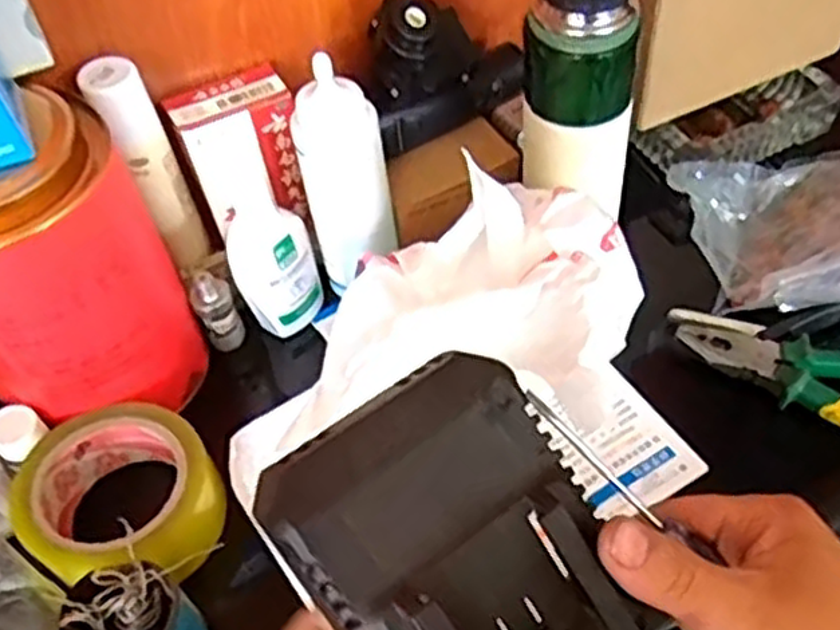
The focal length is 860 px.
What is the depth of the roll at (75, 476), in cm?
49.2
